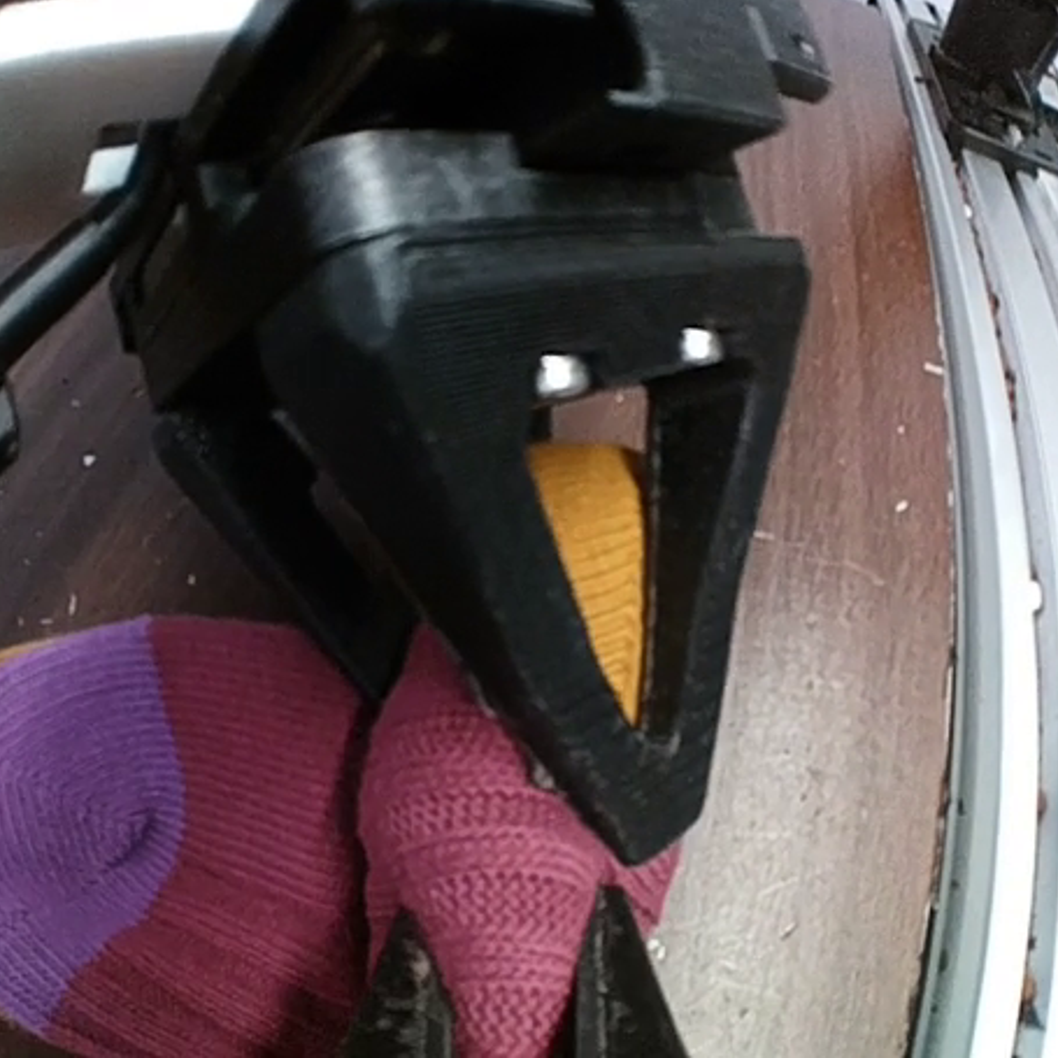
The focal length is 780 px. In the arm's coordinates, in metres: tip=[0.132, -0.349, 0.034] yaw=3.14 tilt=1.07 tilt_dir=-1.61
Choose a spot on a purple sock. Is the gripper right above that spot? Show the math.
Purple sock: pixel (91, 835)
Spot straight below the gripper: (511, 921)
Error right in the image ≈ -0.067 m
Error up in the image ≈ 0.009 m
Image right, in the arm's axes = (cos(yaw), sin(yaw)) = (cos(3.14), sin(3.14)) = (-1.000, 0.002)
Image up, in the arm's axes = (-sin(yaw), cos(yaw)) = (-0.002, -1.000)
Move = error right × image right + error up × image up = -0.067 × (-1.000, 0.002) + 0.009 × (-0.002, -1.000) = (0.067, -0.009) m
Goal = tip + move = (0.132, -0.349) + (0.067, -0.009) = (0.199, -0.358) m
Length of the move = √(0.067² + (-0.009)²) = 0.068 m
Lined up (within 0.02 m)? 0.068 ≥ 0.02, so no
